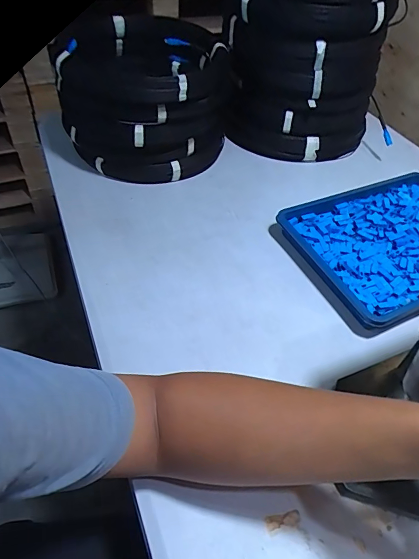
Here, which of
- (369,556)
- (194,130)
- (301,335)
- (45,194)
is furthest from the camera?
(45,194)

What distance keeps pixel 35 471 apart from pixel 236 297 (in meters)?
0.346

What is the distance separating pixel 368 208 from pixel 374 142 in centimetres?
25.0

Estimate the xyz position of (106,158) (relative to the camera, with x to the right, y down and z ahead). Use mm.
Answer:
(-173, -204, 672)

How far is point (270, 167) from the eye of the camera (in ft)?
2.541

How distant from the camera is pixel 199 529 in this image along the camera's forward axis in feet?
1.183

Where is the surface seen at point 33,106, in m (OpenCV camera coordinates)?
(-0.576, -0.566, 1.304)

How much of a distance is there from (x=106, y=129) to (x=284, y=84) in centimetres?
31.4

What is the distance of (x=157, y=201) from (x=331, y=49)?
0.372 metres

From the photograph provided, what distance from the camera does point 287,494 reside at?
15.14 inches

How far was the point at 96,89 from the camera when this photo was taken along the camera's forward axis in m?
0.549

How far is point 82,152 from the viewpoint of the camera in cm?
69.0

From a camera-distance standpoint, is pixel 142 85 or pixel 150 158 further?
pixel 150 158

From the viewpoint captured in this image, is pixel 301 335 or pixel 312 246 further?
pixel 312 246

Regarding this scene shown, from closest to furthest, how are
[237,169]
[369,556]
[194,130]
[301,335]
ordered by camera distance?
[369,556], [301,335], [194,130], [237,169]

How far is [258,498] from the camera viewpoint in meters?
0.382

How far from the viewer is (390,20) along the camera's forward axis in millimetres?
668

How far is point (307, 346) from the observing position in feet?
1.665

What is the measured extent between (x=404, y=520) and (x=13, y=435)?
14.09 inches

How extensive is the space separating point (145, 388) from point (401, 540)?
275 mm

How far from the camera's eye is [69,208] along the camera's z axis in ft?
2.191

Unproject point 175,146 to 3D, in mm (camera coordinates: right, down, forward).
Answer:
(-55, -220, 659)

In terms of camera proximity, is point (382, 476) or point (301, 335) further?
point (301, 335)
